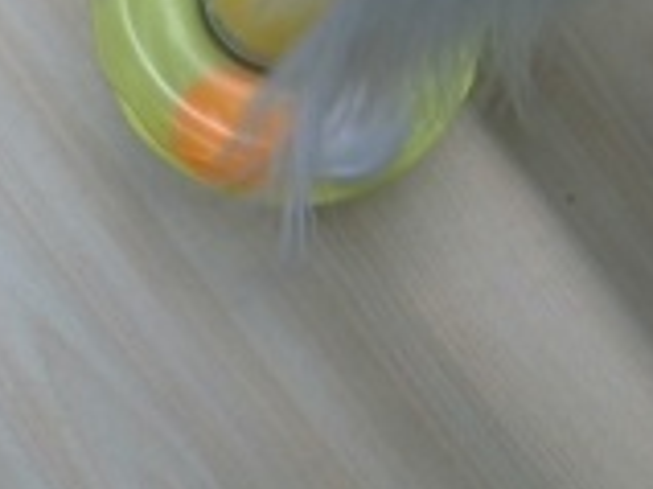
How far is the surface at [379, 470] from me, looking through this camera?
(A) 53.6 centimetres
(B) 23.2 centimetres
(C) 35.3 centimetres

(B) 23.2 centimetres

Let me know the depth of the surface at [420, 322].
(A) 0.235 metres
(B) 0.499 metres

(A) 0.235 metres

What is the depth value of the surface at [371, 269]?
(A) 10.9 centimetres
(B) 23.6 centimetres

(B) 23.6 centimetres

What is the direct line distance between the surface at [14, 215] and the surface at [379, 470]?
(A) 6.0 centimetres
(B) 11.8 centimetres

(B) 11.8 centimetres

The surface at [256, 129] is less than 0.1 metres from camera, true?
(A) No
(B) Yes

(A) No

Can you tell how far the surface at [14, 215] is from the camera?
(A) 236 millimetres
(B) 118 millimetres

(A) 236 millimetres

